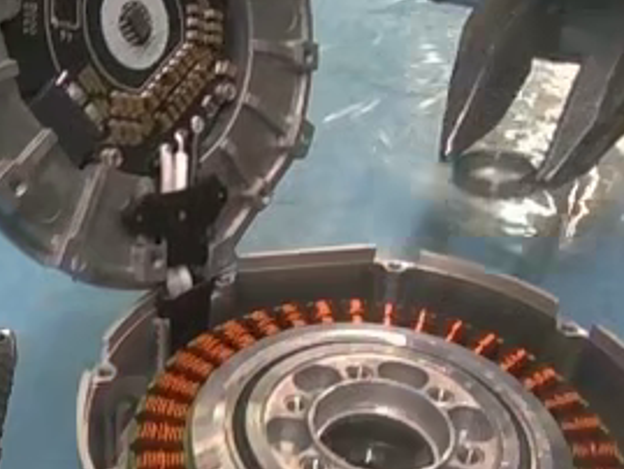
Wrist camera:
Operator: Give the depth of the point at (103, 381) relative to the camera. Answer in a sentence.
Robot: In this image, the depth of the point at (103, 381) is roughly 5.5 in.
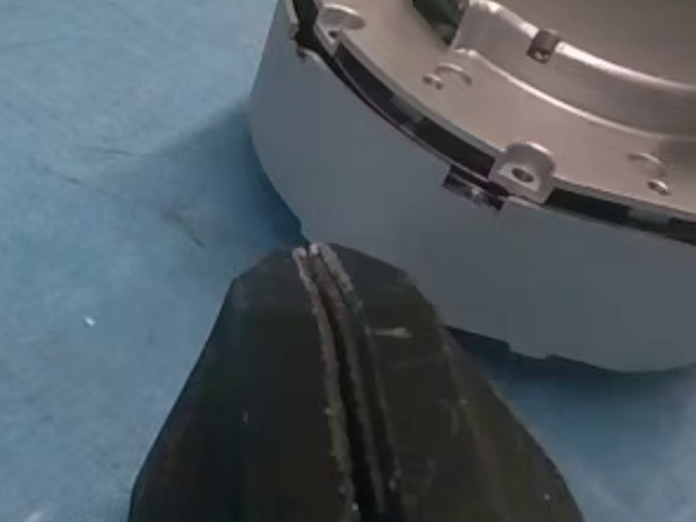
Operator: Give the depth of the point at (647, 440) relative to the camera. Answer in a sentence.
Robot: In this image, the depth of the point at (647, 440) is roughly 6.0 in.
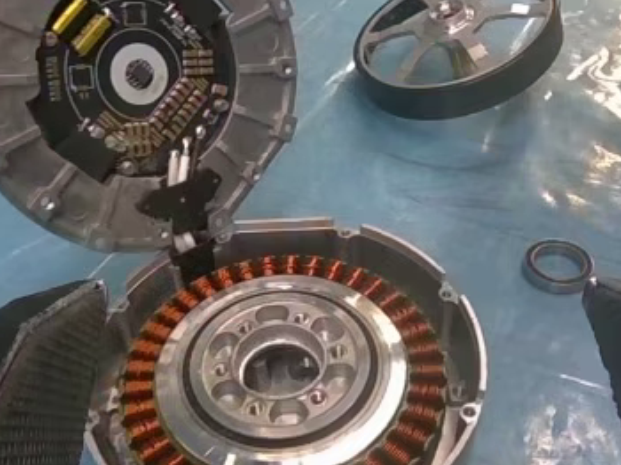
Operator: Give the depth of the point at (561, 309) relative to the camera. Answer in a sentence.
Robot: In this image, the depth of the point at (561, 309) is roughly 8.4 in.
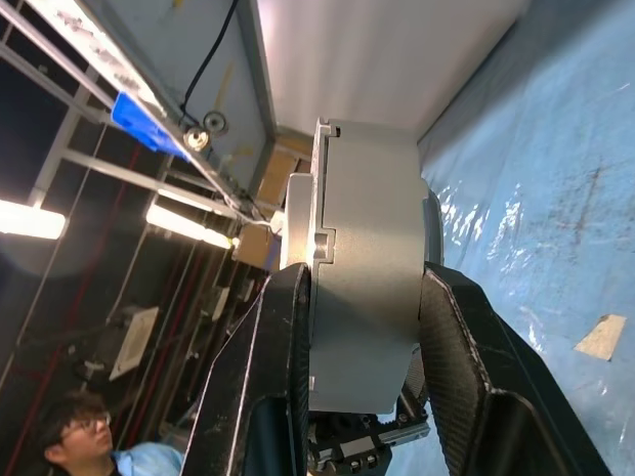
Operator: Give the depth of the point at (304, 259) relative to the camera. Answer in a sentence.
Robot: In this image, the depth of the point at (304, 259) is roughly 4.0 in.
